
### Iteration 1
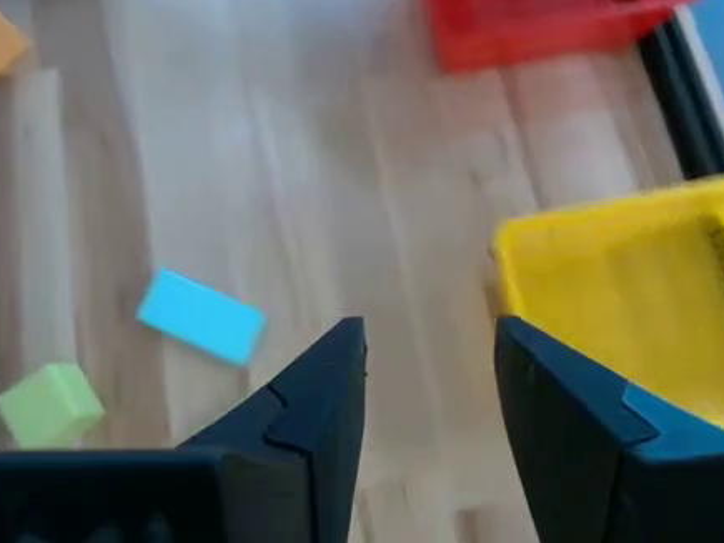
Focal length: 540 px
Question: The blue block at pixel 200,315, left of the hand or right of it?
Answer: left

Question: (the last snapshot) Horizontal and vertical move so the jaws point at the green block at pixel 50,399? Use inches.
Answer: left by 6.6; down by 3.9


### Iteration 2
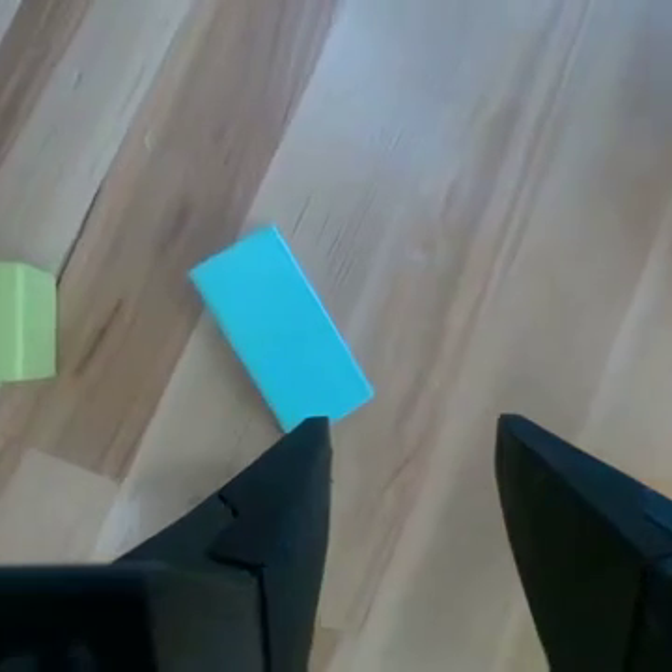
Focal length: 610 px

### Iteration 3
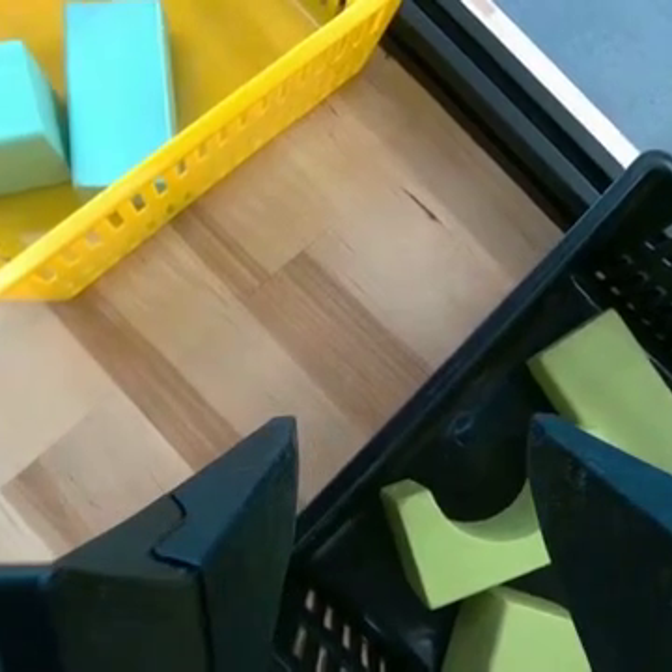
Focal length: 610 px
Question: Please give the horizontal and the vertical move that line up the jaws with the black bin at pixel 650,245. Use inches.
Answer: right by 2.9; up by 0.8


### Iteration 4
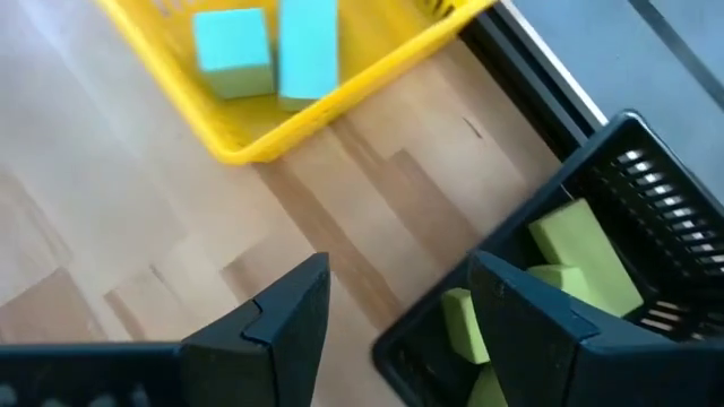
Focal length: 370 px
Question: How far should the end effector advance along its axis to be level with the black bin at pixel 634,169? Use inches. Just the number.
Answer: 2.9


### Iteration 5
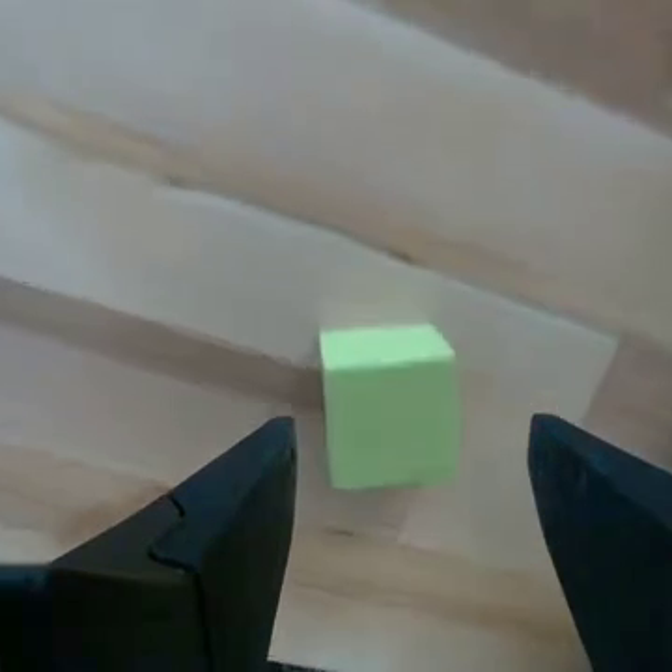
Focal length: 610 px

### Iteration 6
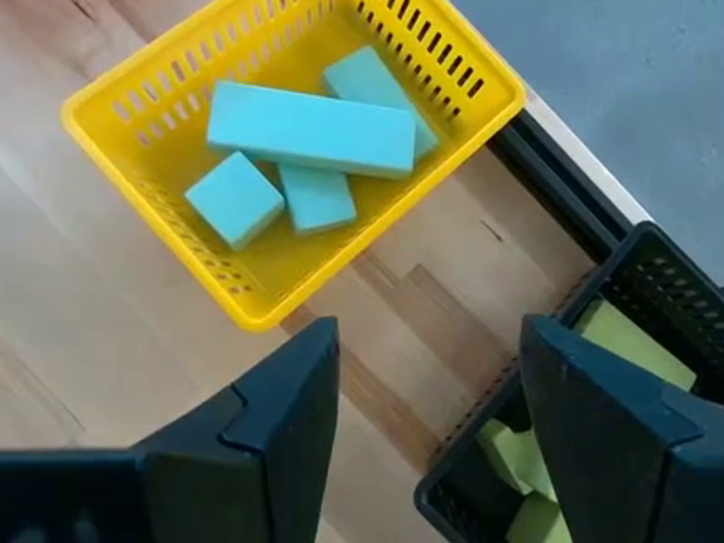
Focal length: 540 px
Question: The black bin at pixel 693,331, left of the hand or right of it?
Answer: right

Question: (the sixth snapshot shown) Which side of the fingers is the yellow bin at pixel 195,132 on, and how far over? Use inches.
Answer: left by 3.9

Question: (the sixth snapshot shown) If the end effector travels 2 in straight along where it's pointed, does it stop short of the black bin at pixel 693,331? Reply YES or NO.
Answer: YES

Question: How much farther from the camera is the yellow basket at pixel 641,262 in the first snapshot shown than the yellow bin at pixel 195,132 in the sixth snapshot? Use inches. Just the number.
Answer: 2.3

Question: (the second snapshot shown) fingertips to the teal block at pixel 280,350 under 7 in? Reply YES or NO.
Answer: YES

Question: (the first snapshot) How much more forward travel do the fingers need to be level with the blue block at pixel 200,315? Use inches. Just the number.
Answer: 6.1

